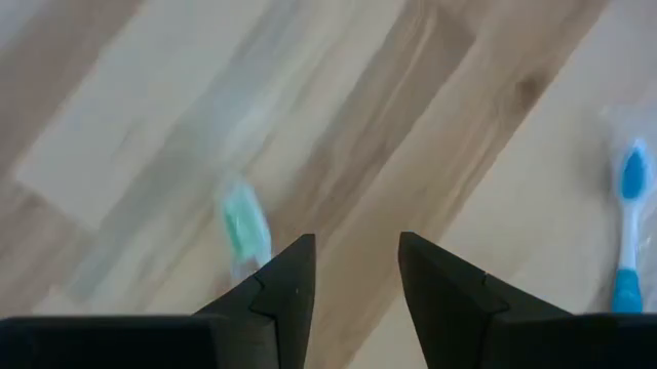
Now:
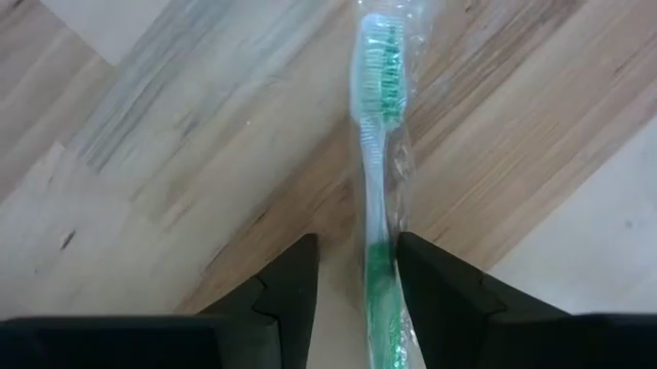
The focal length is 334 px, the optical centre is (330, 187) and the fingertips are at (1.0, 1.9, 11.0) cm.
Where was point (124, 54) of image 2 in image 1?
[97, 225]
